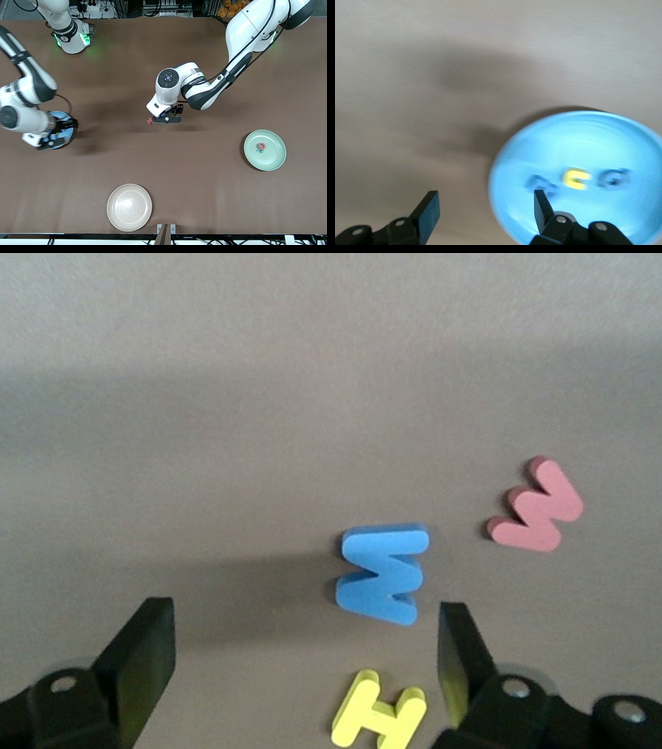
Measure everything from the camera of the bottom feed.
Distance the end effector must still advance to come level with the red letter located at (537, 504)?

The gripper's remaining advance to be level with the red letter located at (537, 504) is 0.042 meters.

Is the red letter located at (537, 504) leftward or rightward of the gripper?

The red letter located at (537, 504) lies to the gripper's right.

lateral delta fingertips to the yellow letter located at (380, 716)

The left-right offset of the yellow letter located at (380, 716) with respect to the end effector is 0.026 meters right.

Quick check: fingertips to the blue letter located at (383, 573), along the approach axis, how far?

In the gripper's forward direction, the gap from the tips to the blue letter located at (383, 573) measures 0.044 meters.

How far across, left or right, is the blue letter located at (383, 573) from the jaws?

The lateral offset of the blue letter located at (383, 573) from the gripper fingertips is 0.026 meters right.

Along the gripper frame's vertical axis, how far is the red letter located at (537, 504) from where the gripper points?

According to the wrist camera, the red letter located at (537, 504) sits relative to the claw's center line at 0.030 meters up.

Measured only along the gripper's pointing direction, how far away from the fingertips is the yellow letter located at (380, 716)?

The axial distance from the jaws to the yellow letter located at (380, 716) is 0.049 meters.

